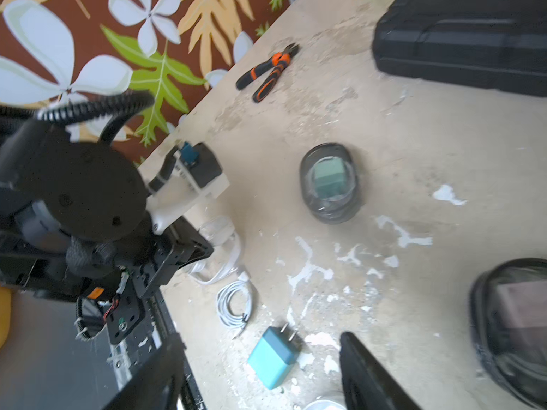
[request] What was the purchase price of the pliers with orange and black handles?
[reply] The photograph cannot show that.
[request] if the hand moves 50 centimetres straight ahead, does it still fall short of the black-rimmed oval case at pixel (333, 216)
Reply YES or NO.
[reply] NO
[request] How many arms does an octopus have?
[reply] An octopus has eight arms.
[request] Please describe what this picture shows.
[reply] A robotic arm and dark gripper fingers are seen above a worn, pale surface holding pliers, a coiled white cable, a teal plug-in charger and several dark cases, with a floral-patterned fabric in one corner.
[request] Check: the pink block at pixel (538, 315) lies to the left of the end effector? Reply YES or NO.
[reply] NO
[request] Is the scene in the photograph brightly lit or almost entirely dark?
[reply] Brightly lit.
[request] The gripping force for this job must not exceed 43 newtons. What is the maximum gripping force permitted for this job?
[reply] The maximum permitted gripping force is 43 newtons.
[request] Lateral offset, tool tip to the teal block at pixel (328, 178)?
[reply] right: 8.9 centimetres
